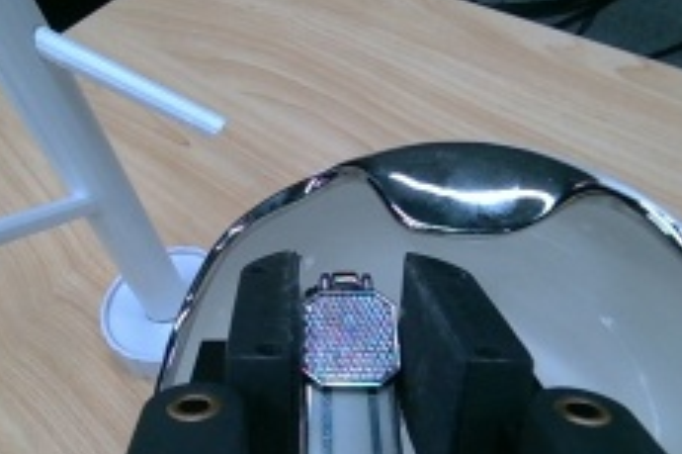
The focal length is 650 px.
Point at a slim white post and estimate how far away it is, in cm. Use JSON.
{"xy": [40, 99], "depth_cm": 17.9}
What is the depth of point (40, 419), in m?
0.265
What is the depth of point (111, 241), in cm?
22.6
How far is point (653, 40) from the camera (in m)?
1.273
